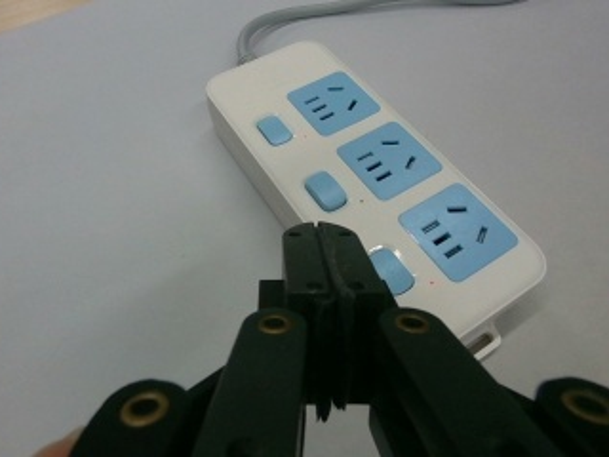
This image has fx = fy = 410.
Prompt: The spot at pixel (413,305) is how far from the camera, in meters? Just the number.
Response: 0.149

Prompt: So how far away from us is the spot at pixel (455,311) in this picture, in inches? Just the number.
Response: 5.8

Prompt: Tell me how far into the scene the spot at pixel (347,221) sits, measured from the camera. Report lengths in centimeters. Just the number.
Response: 16.6

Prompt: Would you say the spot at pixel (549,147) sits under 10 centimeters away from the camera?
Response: No

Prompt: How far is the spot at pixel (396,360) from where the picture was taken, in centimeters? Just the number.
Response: 6.5

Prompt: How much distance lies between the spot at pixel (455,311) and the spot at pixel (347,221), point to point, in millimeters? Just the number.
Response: 52

